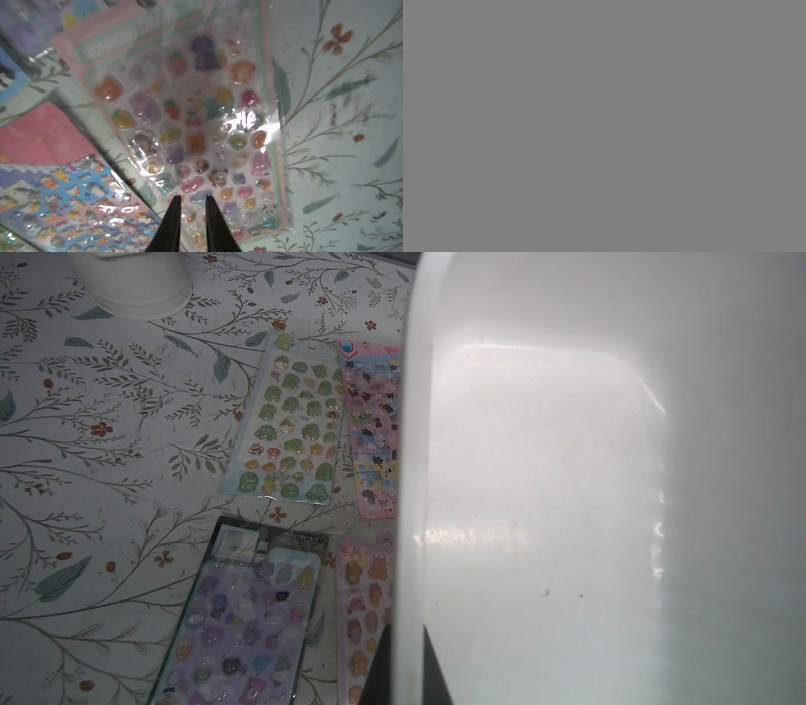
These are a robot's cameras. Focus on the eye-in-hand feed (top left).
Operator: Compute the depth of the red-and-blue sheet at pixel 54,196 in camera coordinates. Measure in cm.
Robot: 10.2
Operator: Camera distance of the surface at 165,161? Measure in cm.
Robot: 9.5
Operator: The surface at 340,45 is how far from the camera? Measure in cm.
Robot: 7.3
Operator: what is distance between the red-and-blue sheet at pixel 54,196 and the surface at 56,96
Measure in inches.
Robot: 2.9
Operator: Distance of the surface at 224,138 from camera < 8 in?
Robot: yes
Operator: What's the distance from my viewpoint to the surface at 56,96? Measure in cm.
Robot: 7.5
